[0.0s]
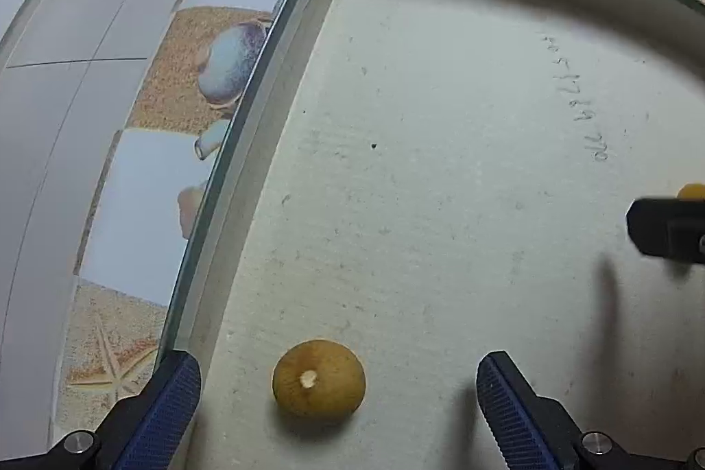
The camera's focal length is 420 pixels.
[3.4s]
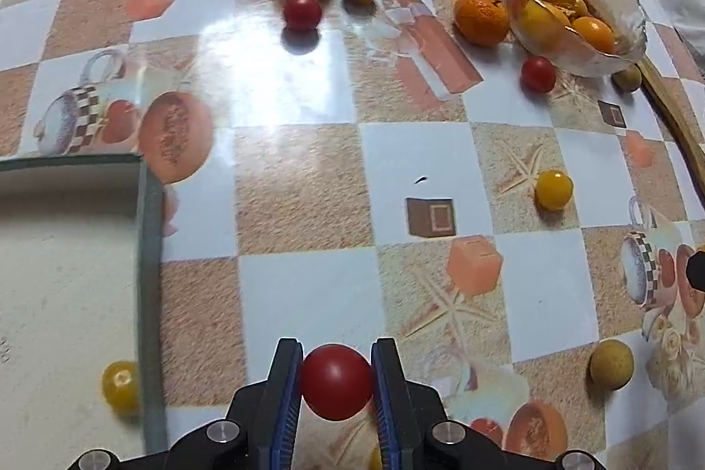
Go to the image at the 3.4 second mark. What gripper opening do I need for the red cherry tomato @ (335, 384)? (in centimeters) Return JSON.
{"value_cm": 2.2}
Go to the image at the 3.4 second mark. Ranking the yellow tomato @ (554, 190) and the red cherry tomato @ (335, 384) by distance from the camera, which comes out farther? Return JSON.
{"value": "yellow tomato"}
